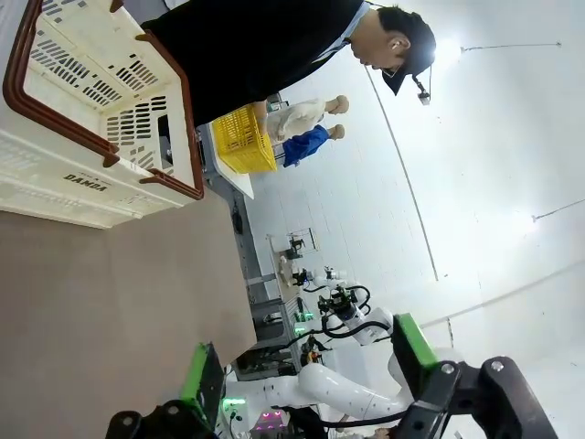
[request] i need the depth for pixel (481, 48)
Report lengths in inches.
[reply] The depth of pixel (481, 48) is 158.3 inches.
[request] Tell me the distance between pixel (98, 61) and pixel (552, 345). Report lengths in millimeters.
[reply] The distance separating pixel (98, 61) and pixel (552, 345) is roughly 5926 millimeters.
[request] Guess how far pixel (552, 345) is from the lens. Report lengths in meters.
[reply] The camera sees pixel (552, 345) at a depth of 3.725 meters.
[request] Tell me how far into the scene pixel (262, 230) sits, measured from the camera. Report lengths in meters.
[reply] In camera coordinates, pixel (262, 230) has a depth of 4.661 meters.
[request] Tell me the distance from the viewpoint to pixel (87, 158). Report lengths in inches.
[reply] From the viewpoint of this photo, pixel (87, 158) is 11.2 inches away.
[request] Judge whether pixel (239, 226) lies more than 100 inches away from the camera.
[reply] yes
